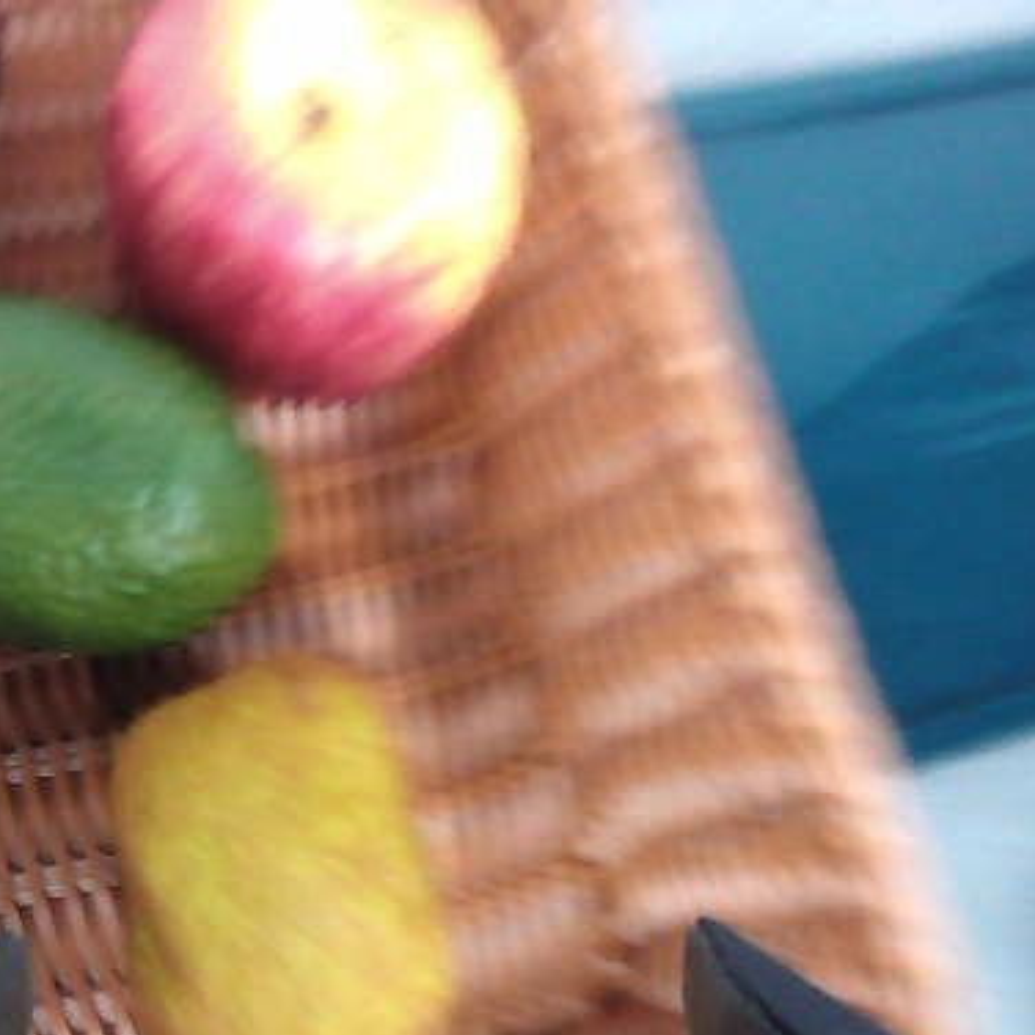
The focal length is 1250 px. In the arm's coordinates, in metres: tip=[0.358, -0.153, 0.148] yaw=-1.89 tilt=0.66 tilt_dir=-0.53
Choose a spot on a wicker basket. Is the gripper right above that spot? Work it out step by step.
Wicker basket: pixel (565, 634)
Where the gripper would land: (303, 985)
Error right in the image ≈ 0.054 m
Error up in the image ≈ 0.066 m
Image right, in the arm's axes = (cos(yaw), sin(yaw)) = (cos(-1.89), sin(-1.89)) = (-0.314, -0.949)
Image up, in the arm's axes = (-sin(yaw), cos(yaw)) = (0.949, -0.314)
Move = error right × image right + error up × image up = 0.054 × (-0.314, -0.949) + 0.066 × (0.949, -0.314) = (0.046, -0.072) m
New position = tip + move = (0.358, -0.153) + (0.046, -0.072) = (0.404, -0.225) m
Distance to move = √(0.046² + (-0.072)²) = 0.085 m
Lined up (within 0.02 m)? 0.085 ≥ 0.02, so no
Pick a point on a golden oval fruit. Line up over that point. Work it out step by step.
Golden oval fruit: pixel (279, 882)
Where the gripper would land: (303, 985)
Error right in the image ≈ -0.004 m
Error up in the image ≈ 0.015 m
Image right, in the arm's axes = (cos(yaw), sin(yaw)) = (cos(-1.89), sin(-1.89)) = (-0.314, -0.949)
Image up, in the arm's axes = (-sin(yaw), cos(yaw)) = (0.949, -0.314)
Move = error right × image right + error up × image up = -0.004 × (-0.314, -0.949) + 0.015 × (0.949, -0.314) = (0.015, -0.001) m
New position = tip + move = (0.358, -0.153) + (0.015, -0.001) = (0.373, -0.154) m
Distance to move = √(0.015² + (-0.001)²) = 0.015 m
Already lined up (within 0.02 m)? 0.015 < 0.02, so yes
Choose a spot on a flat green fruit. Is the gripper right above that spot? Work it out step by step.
Flat green fruit: pixel (15, 469)
Where the gripper would land: (303, 985)
Error right in the image ≈ -0.045 m
Error up in the image ≈ 0.076 m
Image right, in the arm's axes = (cos(yaw), sin(yaw)) = (cos(-1.89), sin(-1.89)) = (-0.314, -0.949)
Image up, in the arm's axes = (-sin(yaw), cos(yaw)) = (0.949, -0.314)
Move = error right × image right + error up × image up = -0.045 × (-0.314, -0.949) + 0.076 × (0.949, -0.314) = (0.086, 0.019) m
New position = tip + move = (0.358, -0.153) + (0.086, 0.019) = (0.444, -0.134) m
Distance to move = √(0.086² + 0.019²) = 0.088 m
Lined up (within 0.02 m)? 0.088 ≥ 0.02, so no
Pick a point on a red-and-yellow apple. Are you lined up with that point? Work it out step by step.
Red-and-yellow apple: pixel (317, 169)
Where the gripper would land: (303, 985)
Error right in the image ≈ -0.001 m
Error up in the image ≈ 0.120 m
Image right, in the arm's axes = (cos(yaw), sin(yaw)) = (cos(-1.89), sin(-1.89)) = (-0.314, -0.949)
Image up, in the arm's axes = (-sin(yaw), cos(yaw)) = (0.949, -0.314)
Move = error right × image right + error up × image up = -0.001 × (-0.314, -0.949) + 0.120 × (0.949, -0.314) = (0.114, -0.037) m
New position = tip + move = (0.358, -0.153) + (0.114, -0.037) = (0.472, -0.190) m
Distance to move = √(0.114² + (-0.037)²) = 0.120 m
Lined up (within 0.02 m)? 0.120 ≥ 0.02, so no
